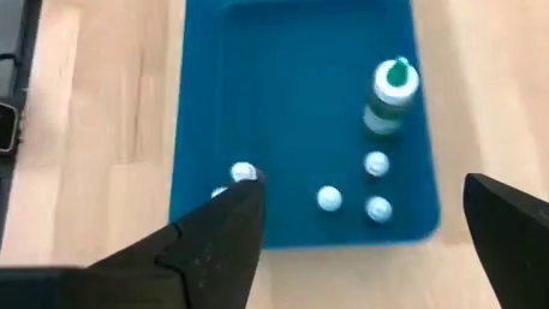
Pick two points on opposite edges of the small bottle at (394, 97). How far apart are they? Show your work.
Physical size ≈ 2.6 cm
Edges: (374, 88), (409, 104)
Size in the image = √((409 - 374)² + (104 - 88)²) = 38 px
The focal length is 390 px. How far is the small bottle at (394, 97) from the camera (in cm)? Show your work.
Depth = focal length · physical size / size in the image = 390 · 2.6 / 38 = 26.7 cm
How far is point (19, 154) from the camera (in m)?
0.354
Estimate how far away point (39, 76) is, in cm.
37.8
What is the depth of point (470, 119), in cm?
34.2
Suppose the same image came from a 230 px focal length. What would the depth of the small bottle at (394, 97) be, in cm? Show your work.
Depth = focal length · physical size / size in the image = 230 · 2.6 / 38 = 15.7 cm
